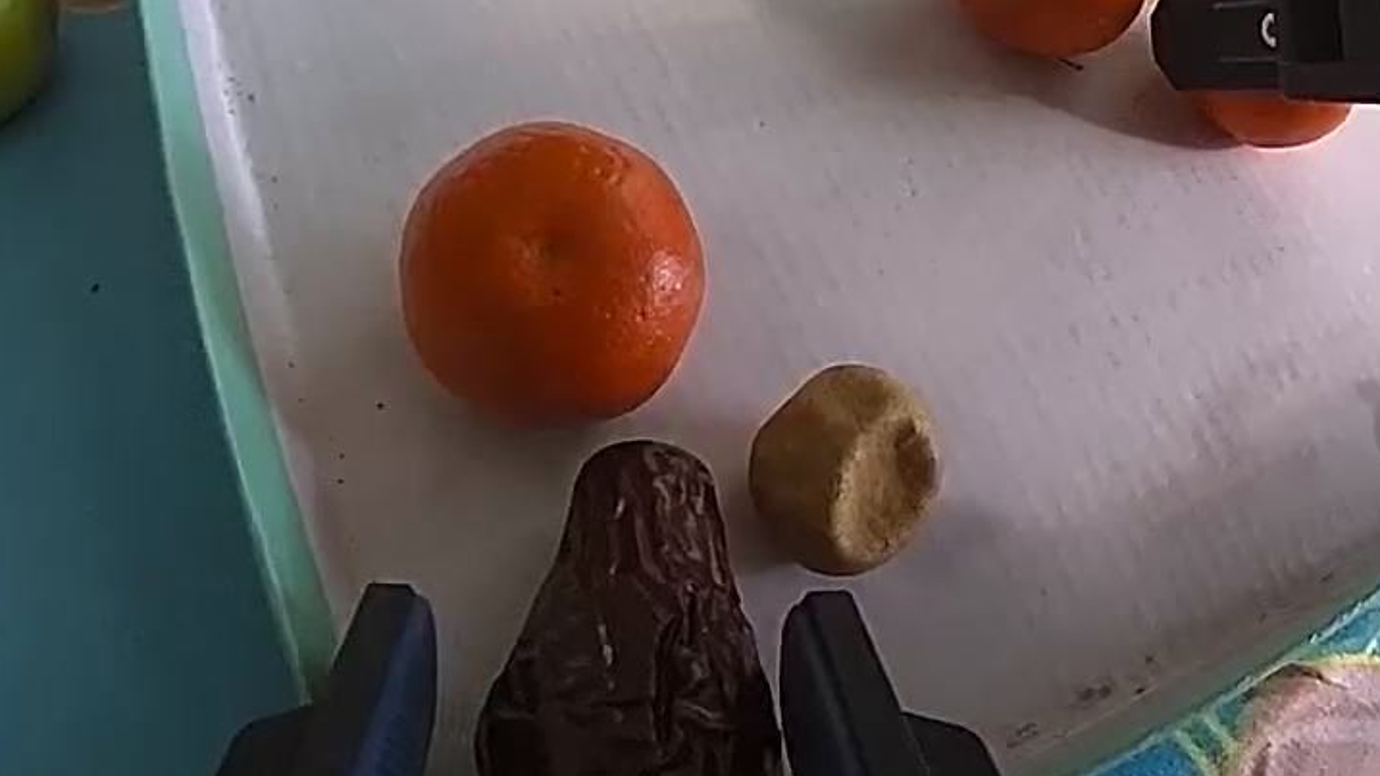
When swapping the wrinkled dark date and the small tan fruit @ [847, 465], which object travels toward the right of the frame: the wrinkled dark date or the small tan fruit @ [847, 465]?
The wrinkled dark date.
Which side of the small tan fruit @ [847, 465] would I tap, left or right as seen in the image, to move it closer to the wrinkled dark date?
Right.
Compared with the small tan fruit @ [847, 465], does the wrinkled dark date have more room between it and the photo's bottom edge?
No.
